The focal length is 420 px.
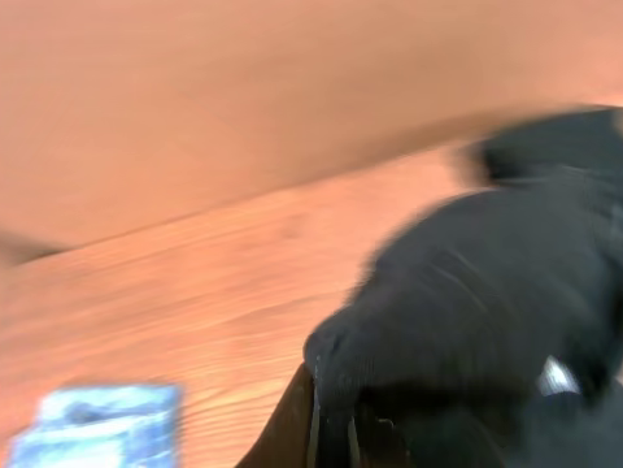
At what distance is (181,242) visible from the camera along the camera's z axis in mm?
618

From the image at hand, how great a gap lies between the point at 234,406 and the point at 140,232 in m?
0.31

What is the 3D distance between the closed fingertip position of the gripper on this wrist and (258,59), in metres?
0.36

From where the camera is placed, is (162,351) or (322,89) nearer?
(322,89)

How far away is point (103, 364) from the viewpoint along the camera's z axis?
57.2 cm

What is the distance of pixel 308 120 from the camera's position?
18.75 inches

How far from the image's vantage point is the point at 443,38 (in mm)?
393

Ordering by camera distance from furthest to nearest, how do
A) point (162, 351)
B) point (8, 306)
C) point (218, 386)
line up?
point (8, 306), point (162, 351), point (218, 386)

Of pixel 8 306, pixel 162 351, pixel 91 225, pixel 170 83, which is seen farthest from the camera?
pixel 8 306

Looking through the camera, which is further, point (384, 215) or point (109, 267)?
point (109, 267)

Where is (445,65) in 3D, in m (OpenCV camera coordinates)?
(0.138, -0.173, 0.424)

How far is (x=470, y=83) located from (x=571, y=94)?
5.29 inches

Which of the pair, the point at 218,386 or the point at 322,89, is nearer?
the point at 322,89

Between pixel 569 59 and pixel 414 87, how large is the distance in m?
0.17

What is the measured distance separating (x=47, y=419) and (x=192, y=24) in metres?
0.49

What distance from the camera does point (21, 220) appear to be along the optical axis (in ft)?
1.99

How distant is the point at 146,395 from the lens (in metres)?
0.51

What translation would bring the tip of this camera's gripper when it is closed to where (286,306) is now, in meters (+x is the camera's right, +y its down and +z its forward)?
(-0.034, 0.054, 0.421)

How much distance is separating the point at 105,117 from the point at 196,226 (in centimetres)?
21.1

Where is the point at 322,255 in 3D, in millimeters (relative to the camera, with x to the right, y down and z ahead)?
(14, 27, 529)

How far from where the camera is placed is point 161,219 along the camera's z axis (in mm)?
636

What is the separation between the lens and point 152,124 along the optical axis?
462mm

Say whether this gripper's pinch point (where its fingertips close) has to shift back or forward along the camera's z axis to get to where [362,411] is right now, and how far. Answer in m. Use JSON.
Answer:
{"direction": "back", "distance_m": 0.026}

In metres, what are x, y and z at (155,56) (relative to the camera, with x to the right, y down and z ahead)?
(-0.140, -0.159, 0.385)

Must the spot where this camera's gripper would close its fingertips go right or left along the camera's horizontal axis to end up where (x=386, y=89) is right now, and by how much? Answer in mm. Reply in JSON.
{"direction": "right", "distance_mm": 75}

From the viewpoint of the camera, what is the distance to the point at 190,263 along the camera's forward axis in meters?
0.60

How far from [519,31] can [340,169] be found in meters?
0.26
